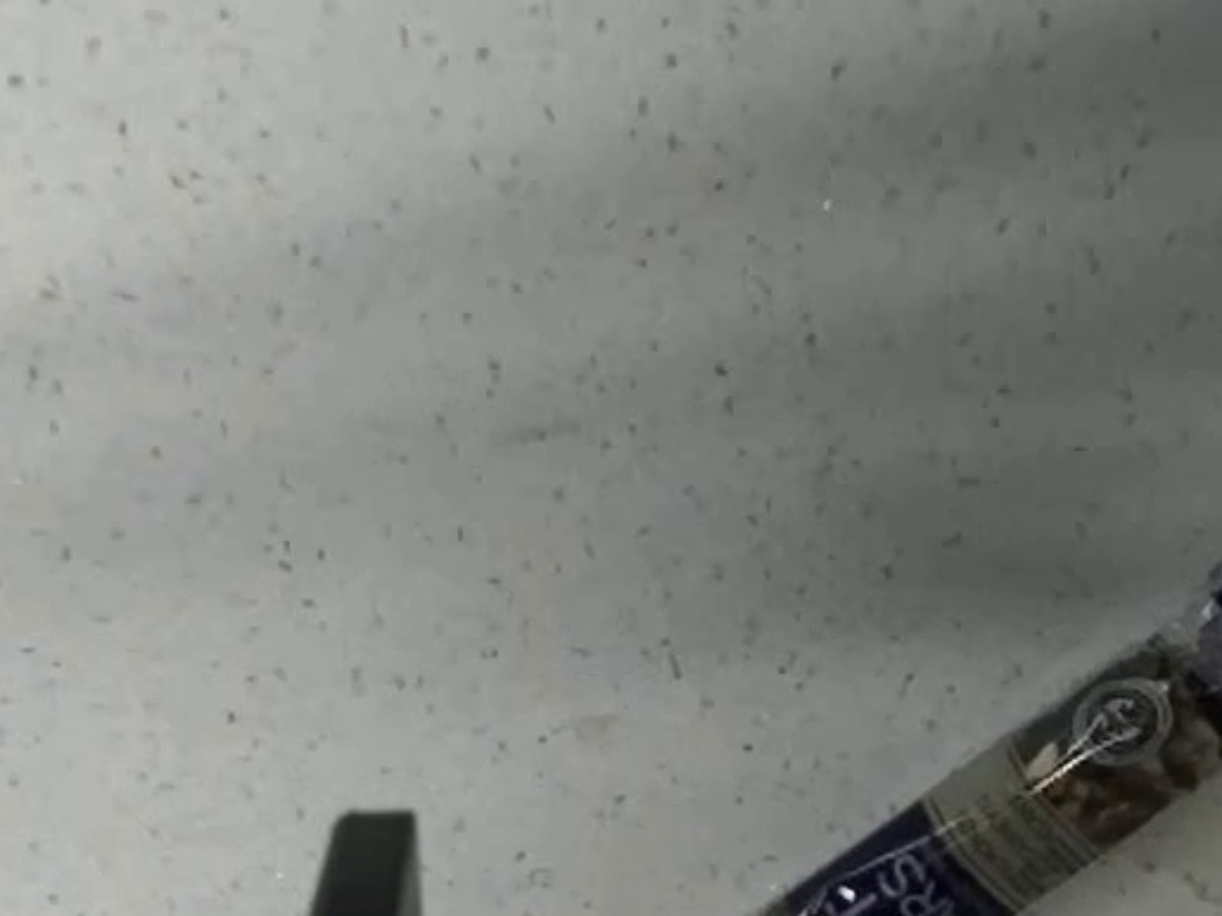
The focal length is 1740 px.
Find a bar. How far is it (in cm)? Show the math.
Location: (1012, 834)
Endpoints: (974, 755), (1062, 885)
Apparent size = √((1062 - 974)² + (885 - 755)²) = 157 px
True size ≈ 3.4 cm
Distance = focal length × true size / apparent size = 1740 × 3.4 / 157 = 37.7 cm
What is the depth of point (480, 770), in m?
0.390
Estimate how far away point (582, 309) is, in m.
0.340
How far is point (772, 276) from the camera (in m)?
0.336
